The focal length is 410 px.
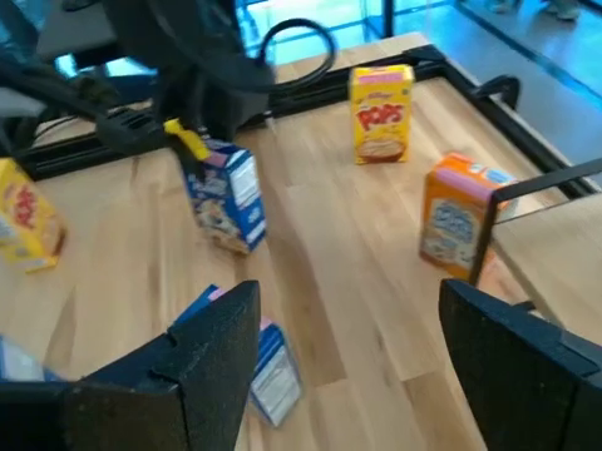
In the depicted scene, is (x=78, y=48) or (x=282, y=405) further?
(x=78, y=48)

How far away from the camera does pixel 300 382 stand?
368 mm

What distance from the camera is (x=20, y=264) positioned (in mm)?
514

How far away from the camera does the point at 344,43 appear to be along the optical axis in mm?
2746

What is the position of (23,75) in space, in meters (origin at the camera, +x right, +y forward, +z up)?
(-0.373, 0.557, 0.201)

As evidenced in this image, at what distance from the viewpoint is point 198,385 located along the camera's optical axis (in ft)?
0.22

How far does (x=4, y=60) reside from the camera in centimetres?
55.0

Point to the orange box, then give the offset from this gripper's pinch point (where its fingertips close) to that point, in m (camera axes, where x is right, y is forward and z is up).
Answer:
(458,228), offset (0.134, 0.269, 0.016)

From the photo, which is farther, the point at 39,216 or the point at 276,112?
the point at 276,112

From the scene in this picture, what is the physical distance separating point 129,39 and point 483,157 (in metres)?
0.46

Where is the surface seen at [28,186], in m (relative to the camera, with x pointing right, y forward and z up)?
(-0.335, 0.509, 0.048)

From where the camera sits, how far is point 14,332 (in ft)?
1.53

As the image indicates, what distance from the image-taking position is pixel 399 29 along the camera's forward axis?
280.3 cm

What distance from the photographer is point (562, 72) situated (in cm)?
218.3

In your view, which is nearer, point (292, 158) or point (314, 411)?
point (314, 411)

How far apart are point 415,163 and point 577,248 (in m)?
0.32

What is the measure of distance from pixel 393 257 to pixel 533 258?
0.674 ft

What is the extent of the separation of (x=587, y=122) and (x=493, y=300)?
7.488ft
